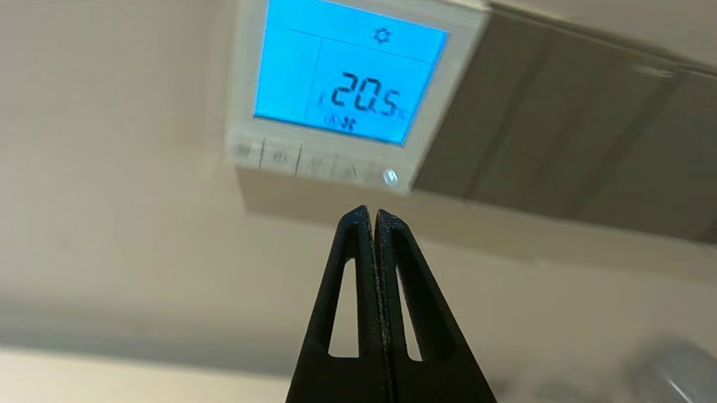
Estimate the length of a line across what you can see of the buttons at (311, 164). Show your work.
Real size ≈ 1.5 cm
Opposite edges: (298, 162), (333, 169)
Size in pixels = sqrt((333 - 298)^2 + (169 - 162)^2) = 36 px
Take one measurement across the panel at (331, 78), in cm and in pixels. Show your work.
Real size ≈ 8.4 cm
Opposite edges: (231, 62), (450, 98)
Size in pixels = sqrt((450 - 231)^2 + (98 - 62)^2) = 222 px
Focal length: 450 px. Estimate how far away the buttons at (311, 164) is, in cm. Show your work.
Depth = focal length * real size / size in pixels = 450 * 1.5 / 36 = 18.8 cm
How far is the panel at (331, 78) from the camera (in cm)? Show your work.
Depth = focal length * real size / size in pixels = 450 * 8.4 / 222 = 17.0 cm
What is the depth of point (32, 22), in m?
0.171
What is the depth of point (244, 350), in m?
0.330
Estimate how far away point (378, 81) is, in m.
0.171
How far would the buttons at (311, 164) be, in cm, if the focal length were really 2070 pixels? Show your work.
Depth = focal length * real size / size in pixels = 2070 * 1.5 / 36 = 86.2 cm
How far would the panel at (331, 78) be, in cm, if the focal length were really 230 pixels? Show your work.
Depth = focal length * real size / size in pixels = 230 * 8.4 / 222 = 8.7 cm
